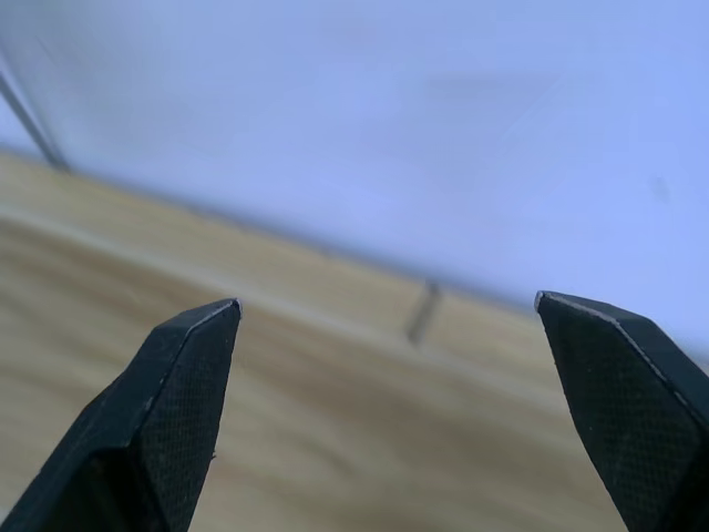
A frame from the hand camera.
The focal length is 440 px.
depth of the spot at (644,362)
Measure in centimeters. About 6.5 cm.
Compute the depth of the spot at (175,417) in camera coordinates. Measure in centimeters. Around 6.7 cm.
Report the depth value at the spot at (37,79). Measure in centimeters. I'd estimate 34.5 cm.
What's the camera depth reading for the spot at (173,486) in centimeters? Depth: 6.6 cm.
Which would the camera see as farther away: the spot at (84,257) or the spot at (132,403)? The spot at (84,257) is more distant.
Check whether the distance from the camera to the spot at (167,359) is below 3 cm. no
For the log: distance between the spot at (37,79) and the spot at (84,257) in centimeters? ~18.5 cm
